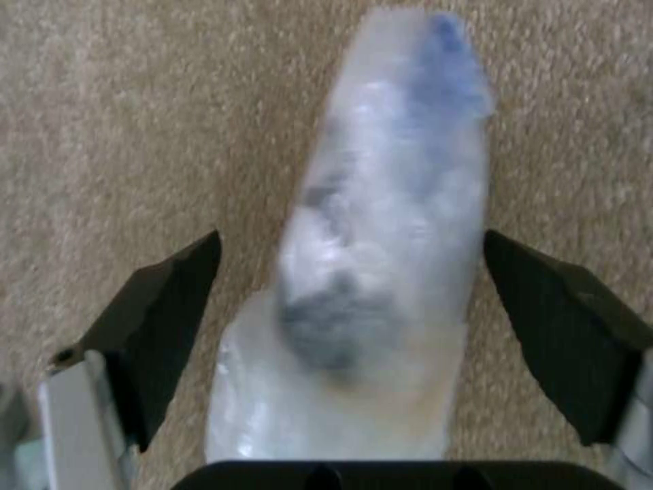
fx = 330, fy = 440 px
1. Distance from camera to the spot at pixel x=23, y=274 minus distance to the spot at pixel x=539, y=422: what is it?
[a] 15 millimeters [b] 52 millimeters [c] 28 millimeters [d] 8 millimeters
[c] 28 millimeters
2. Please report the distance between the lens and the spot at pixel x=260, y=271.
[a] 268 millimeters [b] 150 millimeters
[b] 150 millimeters
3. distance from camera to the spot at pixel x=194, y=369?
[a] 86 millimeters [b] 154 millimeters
[b] 154 millimeters
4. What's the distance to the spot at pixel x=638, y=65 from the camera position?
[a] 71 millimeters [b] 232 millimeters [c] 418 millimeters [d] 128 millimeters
[d] 128 millimeters
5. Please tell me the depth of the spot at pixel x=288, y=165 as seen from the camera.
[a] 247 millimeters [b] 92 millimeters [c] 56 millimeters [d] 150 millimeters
[d] 150 millimeters
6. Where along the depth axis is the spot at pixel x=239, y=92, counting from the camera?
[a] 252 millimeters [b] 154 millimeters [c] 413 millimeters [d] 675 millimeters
[b] 154 millimeters
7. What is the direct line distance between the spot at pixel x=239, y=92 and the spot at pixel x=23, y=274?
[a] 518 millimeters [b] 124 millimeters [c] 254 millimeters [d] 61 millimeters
[b] 124 millimeters
